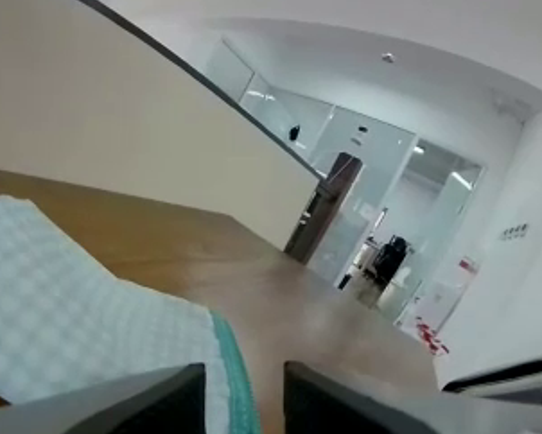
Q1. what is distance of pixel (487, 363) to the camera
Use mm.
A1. 1197 millimeters

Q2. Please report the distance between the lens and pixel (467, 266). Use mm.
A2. 2225 millimeters

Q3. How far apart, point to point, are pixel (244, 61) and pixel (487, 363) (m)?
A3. 4.663 meters

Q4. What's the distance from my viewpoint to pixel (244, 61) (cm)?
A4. 404.1 centimeters

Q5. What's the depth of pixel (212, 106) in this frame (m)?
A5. 0.547 meters

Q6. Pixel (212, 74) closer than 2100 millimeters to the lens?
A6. no

